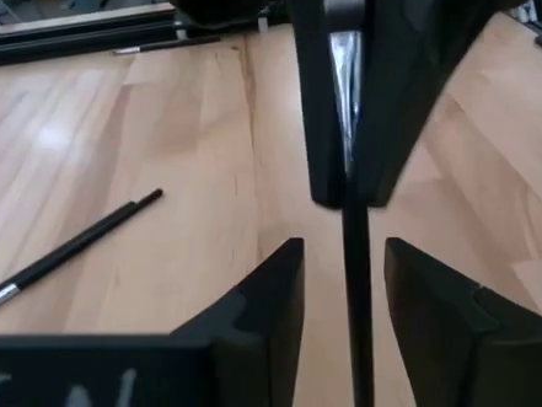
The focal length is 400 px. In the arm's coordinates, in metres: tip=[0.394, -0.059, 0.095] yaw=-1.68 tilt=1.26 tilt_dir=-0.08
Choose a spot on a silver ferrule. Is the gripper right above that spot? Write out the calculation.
Silver ferrule: pixel (344, 39)
Spot straight below the gripper: (347, 258)
Gap right in the image: about 0.001 m
Gap up in the image: about 0.007 m
Image right, in the arm's axes = (cos(yaw), sin(yaw)) = (cos(-1.68), sin(-1.68)) = (-0.109, -0.994)
Image up, in the arm's axes = (-sin(yaw), cos(yaw)) = (0.994, -0.109)
Move = gap right * image right + gap up * image up = 0.001 * (-0.109, -0.994) + 0.007 * (0.994, -0.109) = (0.007, -0.002) m
Target = tip + move = (0.394, -0.059) + (0.007, -0.002) = (0.401, -0.061) m
Distance to move = sqrt(0.007^2 + (-0.002)^2) = 0.007 m
Lined up (within 0.02 m)? 0.007 < 0.02, so yes
